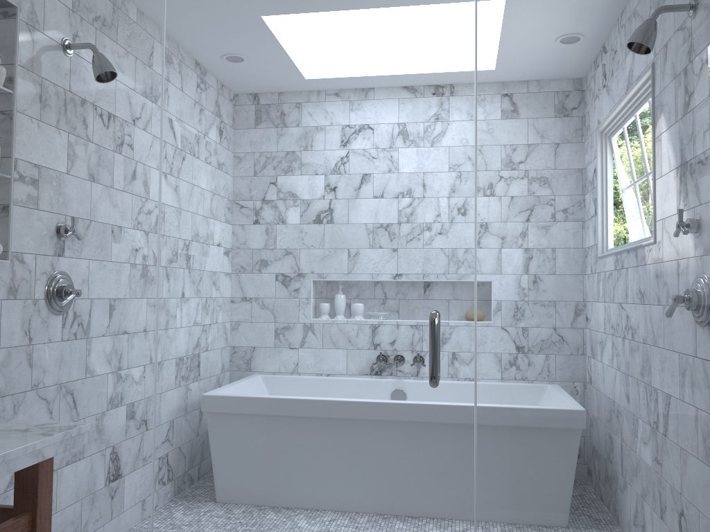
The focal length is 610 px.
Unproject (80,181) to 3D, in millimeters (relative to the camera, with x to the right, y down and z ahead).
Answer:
(-2221, -686, 4967)

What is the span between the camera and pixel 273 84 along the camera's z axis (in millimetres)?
6545

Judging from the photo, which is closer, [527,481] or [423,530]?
[423,530]

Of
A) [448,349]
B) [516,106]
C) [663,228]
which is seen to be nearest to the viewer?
[663,228]

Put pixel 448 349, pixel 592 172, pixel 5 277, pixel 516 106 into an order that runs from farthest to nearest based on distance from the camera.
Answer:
pixel 516 106
pixel 592 172
pixel 448 349
pixel 5 277

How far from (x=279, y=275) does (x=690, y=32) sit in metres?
4.07

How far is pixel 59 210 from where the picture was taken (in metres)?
4.78

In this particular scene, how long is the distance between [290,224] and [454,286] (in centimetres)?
171

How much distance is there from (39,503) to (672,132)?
502cm

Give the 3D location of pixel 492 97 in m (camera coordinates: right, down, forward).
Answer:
(1.44, -1.76, 6.42)

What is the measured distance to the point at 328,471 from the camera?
4408 millimetres

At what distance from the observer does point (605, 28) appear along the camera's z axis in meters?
5.92

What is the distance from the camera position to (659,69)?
518 cm

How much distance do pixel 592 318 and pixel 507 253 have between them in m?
0.96

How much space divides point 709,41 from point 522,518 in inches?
154

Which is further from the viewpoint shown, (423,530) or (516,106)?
(516,106)

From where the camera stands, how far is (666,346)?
4326mm

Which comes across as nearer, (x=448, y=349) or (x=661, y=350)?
(x=661, y=350)

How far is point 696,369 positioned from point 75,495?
4.15 m

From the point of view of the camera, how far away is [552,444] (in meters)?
4.50

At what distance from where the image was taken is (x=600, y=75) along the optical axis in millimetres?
6045

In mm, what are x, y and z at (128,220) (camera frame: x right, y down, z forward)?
(-1880, -377, 5105)

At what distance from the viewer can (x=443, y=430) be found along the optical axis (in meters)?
4.50
